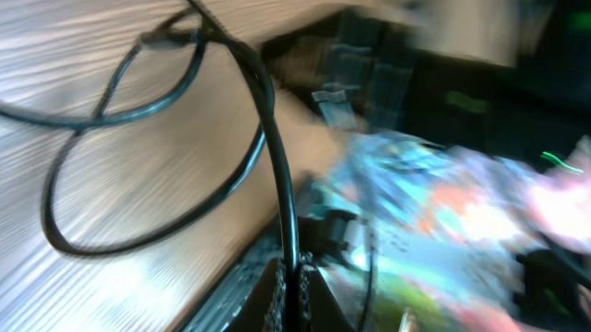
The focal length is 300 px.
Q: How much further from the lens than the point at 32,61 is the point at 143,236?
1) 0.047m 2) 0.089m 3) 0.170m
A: 2)
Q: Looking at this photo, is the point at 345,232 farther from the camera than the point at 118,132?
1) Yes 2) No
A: 1)
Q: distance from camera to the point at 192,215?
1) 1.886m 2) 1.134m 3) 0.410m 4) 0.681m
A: 3)
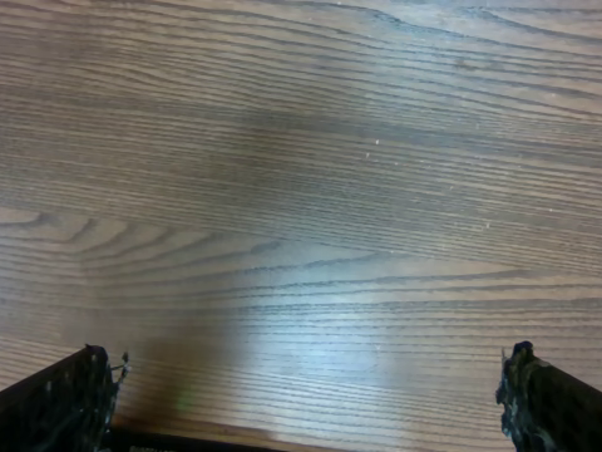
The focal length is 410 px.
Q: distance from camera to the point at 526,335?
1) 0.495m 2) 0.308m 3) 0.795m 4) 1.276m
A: 2)
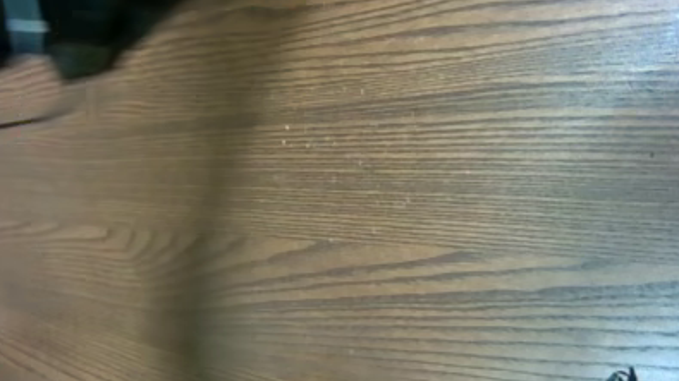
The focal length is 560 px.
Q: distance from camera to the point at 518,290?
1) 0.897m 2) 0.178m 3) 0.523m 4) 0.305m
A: 4)
